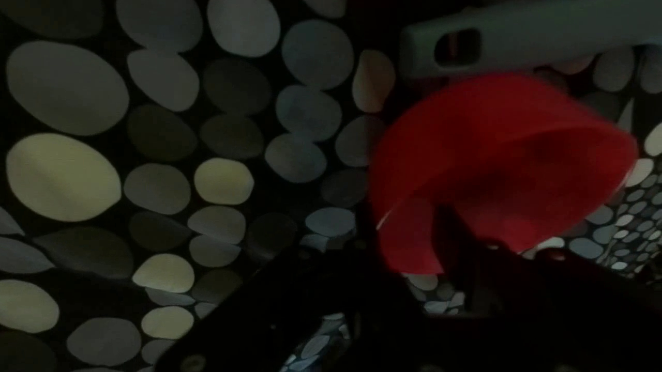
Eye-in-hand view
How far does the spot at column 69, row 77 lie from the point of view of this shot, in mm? That's 158 millimetres.
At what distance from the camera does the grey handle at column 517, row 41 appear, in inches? 5.7 inches, roughly.
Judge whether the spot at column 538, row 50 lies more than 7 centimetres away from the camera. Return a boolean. True
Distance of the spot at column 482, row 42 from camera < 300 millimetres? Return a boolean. True
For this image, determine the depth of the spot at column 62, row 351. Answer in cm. About 25.1 centimetres.
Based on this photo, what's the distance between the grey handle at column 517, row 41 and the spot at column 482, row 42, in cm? About 1.5 centimetres, straight-line.
